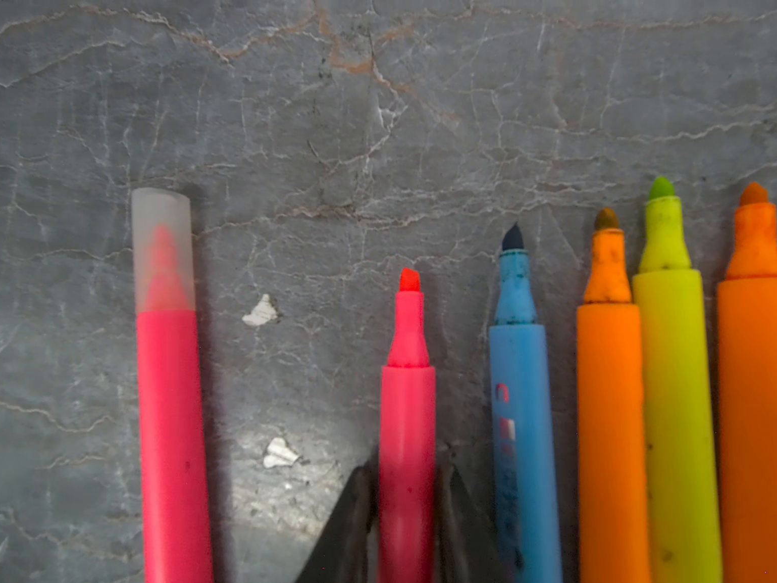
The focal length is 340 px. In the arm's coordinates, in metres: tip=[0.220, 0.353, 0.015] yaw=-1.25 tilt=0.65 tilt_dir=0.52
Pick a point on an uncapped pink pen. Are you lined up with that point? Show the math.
Uncapped pink pen: pixel (408, 399)
Going straight down, the gripper lands at: (398, 486)
Gap right in the image ≈ 0.004 m
Gap up in the image ≈ 0.023 m
Image right, in the arm's axes = (cos(yaw), sin(yaw)) = (cos(-1.25), sin(-1.25)) = (0.315, -0.949)
Image up, in the arm's axes = (-sin(yaw), cos(yaw)) = (0.949, 0.315)
Move = gap right · image right + gap up · image up = 0.004 · (0.315, -0.949) + 0.023 · (0.949, 0.315) = (0.023, 0.003) m
Target = tip + move = (0.220, 0.353) + (0.023, 0.003) = (0.243, 0.356) m
Distance to move = √(0.023² + 0.003²) = 0.023 m
Lined up (within 0.02 m)? 0.023 ≥ 0.02, so no
